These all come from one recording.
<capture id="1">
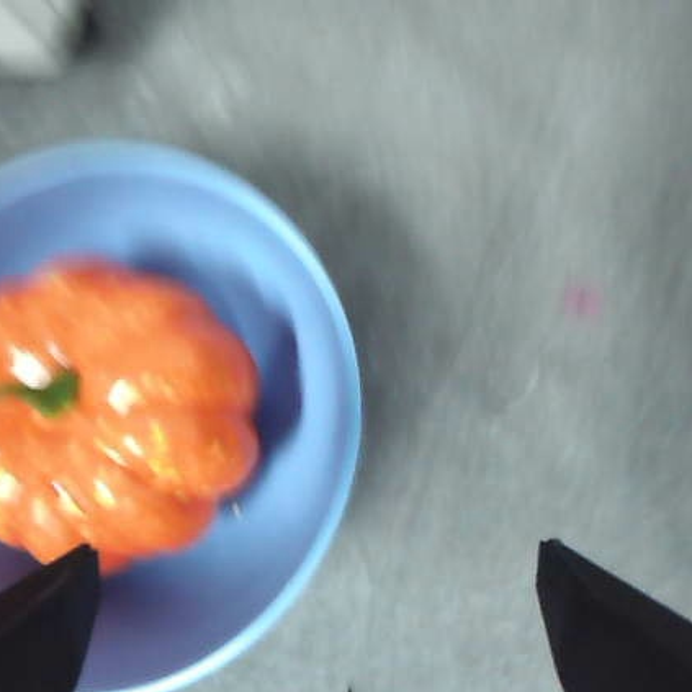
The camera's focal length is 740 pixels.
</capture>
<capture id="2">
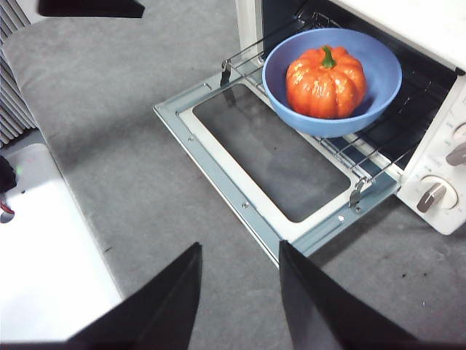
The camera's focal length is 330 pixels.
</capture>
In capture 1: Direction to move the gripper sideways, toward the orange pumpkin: left.
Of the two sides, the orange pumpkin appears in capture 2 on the right.
